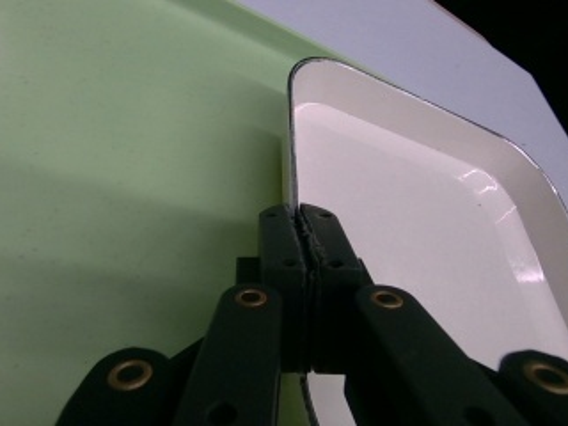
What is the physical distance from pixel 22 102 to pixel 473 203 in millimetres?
223

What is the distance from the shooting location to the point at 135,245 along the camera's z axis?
4.59 inches

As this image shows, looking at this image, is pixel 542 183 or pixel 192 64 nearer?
pixel 192 64

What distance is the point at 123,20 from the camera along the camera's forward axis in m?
0.160

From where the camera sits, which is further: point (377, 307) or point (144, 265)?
point (144, 265)

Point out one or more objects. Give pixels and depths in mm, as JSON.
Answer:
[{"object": "tray", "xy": [63, 178], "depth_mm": 113}, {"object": "dish", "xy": [418, 231], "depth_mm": 194}]

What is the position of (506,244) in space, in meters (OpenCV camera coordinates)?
(0.126, 0.018, 0.226)

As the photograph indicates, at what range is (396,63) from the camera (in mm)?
315

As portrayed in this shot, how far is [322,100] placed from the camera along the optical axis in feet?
0.630

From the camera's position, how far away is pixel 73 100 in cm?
12.8

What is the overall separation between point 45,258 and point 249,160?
0.087 meters

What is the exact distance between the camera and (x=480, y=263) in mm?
208

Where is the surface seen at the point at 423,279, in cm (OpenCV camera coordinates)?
(6.4, 3.1, 18.3)

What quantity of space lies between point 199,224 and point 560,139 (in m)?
0.514

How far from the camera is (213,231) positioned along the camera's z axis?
0.445ft

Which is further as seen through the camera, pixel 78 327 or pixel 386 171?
pixel 386 171

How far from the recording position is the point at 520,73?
537 mm

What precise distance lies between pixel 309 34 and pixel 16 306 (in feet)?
0.767
